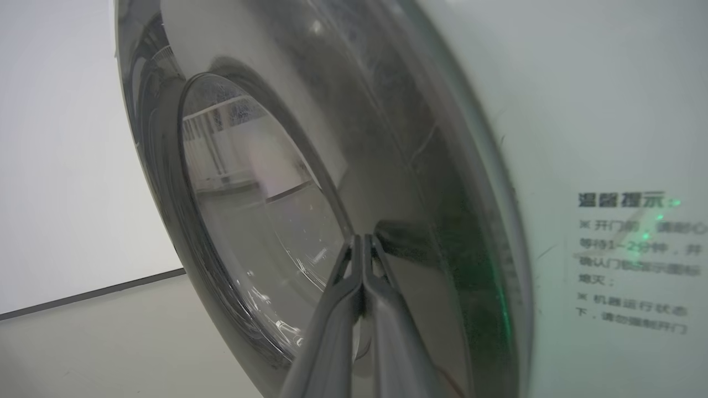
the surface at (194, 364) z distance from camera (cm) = 72.8
